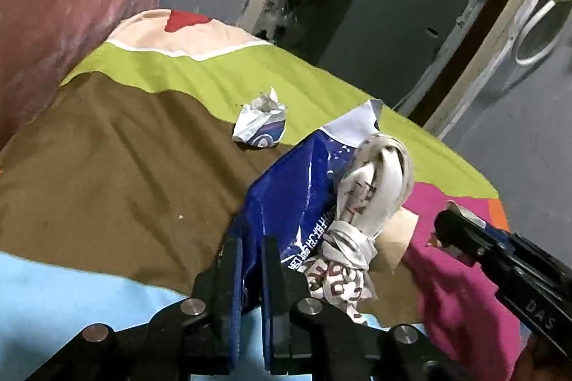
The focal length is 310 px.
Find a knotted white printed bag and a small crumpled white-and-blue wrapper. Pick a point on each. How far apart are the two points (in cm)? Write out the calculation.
Knotted white printed bag: at (368, 209), depth ≈ 12.4 cm
Small crumpled white-and-blue wrapper: at (261, 125), depth ≈ 21.3 cm
Offset in the image plane ≈ 6.2 cm
Depth offset = 21.3 - 12.4 = 8.9 cm
Total distance = sqrt(offset in the image plane^2 + depth offset^2) = sqrt(6.2^2 + 8.9^2) = 10.8 cm
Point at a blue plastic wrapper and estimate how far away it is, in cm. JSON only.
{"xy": [292, 194], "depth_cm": 13.5}
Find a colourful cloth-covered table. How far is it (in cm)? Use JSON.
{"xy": [103, 179], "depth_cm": 14.7}
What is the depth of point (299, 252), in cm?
12.0
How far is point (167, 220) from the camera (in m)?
0.147
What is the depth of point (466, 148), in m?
0.882
